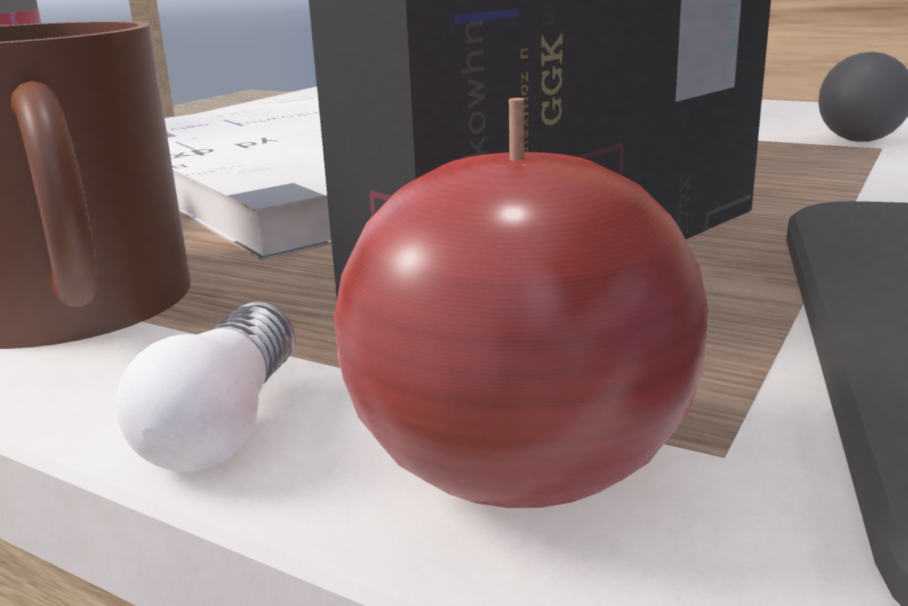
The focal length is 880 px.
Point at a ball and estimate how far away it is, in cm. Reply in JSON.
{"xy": [865, 96], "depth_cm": 40.9}
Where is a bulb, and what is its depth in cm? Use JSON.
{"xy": [202, 389], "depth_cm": 16.5}
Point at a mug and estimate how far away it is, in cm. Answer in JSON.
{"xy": [113, 179], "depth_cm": 23.6}
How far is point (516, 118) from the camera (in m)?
0.147
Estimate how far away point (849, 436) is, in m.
0.167
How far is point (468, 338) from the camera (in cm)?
13.0
